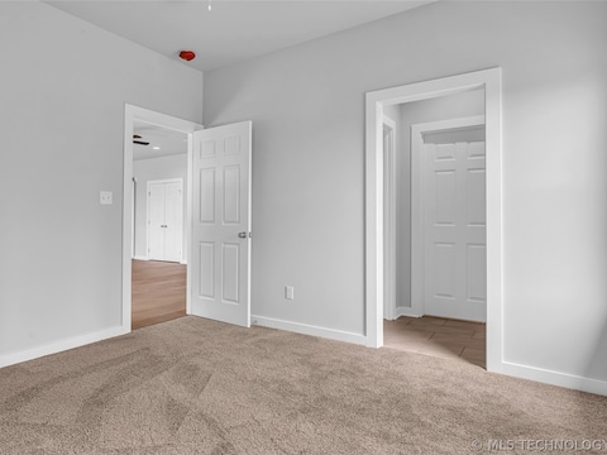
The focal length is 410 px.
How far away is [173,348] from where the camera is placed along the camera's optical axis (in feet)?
10.8

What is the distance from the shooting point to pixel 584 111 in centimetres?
269

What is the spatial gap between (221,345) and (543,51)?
317 cm

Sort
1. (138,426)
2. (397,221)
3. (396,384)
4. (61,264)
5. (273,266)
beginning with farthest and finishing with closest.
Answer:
1. (397,221)
2. (273,266)
3. (61,264)
4. (396,384)
5. (138,426)

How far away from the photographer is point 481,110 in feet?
14.0

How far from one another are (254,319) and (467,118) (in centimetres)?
300

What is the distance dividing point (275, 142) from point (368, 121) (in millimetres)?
992

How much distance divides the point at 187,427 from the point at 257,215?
2.43 metres

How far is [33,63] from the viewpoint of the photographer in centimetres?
301

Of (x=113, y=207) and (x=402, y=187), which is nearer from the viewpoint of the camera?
(x=113, y=207)

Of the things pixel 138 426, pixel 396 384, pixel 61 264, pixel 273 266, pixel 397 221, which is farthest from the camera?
pixel 397 221

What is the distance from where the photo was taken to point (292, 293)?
3.95 metres

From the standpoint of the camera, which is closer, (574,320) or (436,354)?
(574,320)

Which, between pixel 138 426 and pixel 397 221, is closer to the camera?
pixel 138 426

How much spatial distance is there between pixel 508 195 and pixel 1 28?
12.4 ft

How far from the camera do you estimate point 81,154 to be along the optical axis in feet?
10.9

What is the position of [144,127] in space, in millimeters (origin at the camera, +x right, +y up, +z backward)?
(-2627, 1662, -6598)

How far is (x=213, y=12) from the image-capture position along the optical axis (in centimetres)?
326

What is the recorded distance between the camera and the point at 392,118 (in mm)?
4610

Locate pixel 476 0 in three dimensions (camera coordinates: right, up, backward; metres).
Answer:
(1.23, 1.63, -3.06)

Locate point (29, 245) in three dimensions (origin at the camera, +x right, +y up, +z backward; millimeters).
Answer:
(-2086, -140, -2976)

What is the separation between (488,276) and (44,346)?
3361 millimetres

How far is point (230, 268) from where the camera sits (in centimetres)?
415
